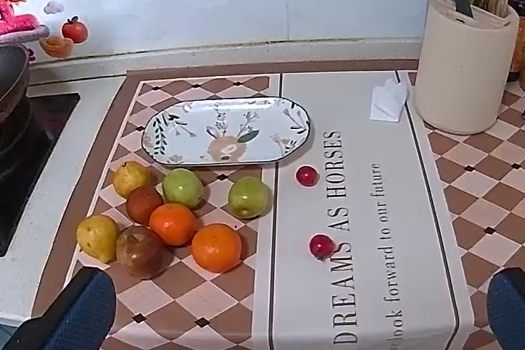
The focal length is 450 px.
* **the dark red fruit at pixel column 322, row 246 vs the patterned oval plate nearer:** the dark red fruit
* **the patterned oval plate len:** 28.3 cm
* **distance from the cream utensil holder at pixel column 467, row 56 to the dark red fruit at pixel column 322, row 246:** 35.1 cm
